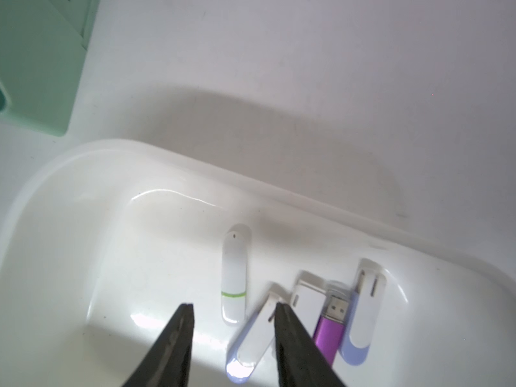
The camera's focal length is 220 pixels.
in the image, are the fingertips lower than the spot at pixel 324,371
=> No
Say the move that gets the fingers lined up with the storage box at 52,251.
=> 9.9 cm left, 0.6 cm up
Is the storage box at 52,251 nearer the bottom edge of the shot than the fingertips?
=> No
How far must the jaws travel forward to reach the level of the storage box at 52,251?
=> Roughly 3.1 cm
